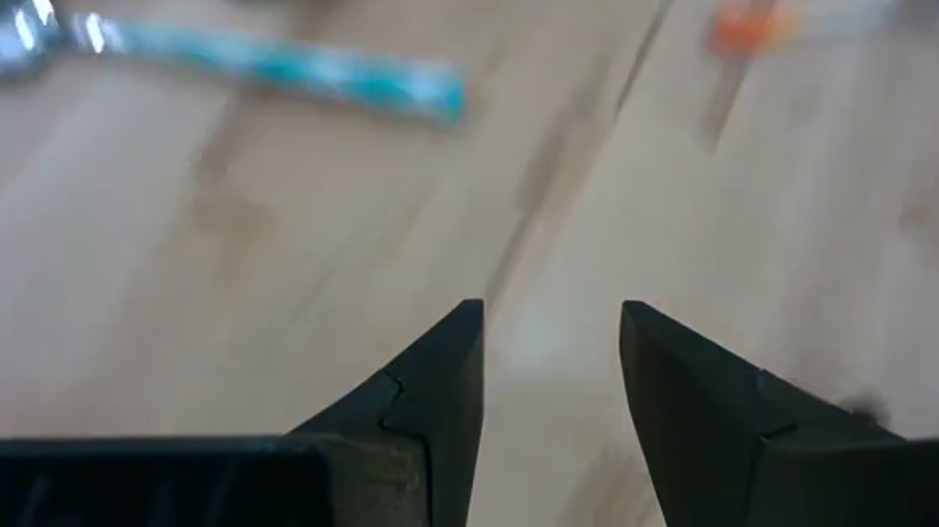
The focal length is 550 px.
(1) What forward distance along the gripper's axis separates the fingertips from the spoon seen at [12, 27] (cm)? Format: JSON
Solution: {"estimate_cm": 9.9}
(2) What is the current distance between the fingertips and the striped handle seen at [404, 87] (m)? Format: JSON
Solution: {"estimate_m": 0.125}
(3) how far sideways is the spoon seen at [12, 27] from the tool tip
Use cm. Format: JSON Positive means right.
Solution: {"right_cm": -17.7}
